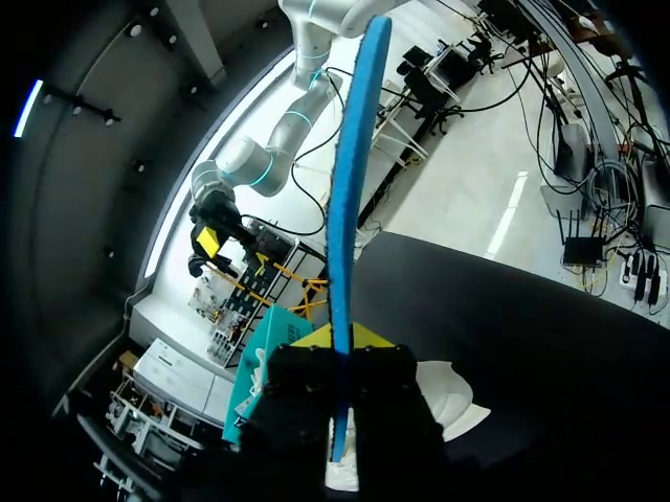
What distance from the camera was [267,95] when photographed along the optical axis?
2.643m

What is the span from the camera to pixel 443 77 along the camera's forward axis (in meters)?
2.939

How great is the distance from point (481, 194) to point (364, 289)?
4.638 ft

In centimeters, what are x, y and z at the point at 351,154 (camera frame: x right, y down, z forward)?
(0.3, -2.7, 6.3)

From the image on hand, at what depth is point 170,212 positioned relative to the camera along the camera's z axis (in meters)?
2.341

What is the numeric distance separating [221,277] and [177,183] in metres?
1.535

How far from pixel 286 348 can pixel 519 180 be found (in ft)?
5.476

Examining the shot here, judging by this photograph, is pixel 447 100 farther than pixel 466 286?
Yes

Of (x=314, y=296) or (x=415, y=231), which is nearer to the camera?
(x=415, y=231)

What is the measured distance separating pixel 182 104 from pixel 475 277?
3.630 meters

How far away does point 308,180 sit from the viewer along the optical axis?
3035mm

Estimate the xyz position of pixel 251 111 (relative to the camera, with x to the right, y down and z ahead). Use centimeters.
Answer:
(-135.0, -196.7, 264.0)

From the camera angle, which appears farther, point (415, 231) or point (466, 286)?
point (415, 231)

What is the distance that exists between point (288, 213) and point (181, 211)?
174.2cm

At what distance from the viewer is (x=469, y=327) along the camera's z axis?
249 mm

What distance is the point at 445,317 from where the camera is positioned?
0.981ft

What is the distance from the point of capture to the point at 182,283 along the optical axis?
2.909 meters

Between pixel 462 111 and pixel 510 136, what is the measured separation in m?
1.411

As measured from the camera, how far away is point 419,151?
274.4 centimetres

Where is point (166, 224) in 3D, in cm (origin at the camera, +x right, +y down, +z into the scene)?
(-250.0, -27.6, 239.2)

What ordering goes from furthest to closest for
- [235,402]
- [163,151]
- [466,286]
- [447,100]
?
[447,100], [163,151], [235,402], [466,286]

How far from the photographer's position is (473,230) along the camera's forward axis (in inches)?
52.47

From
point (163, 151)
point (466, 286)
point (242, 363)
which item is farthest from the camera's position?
point (163, 151)
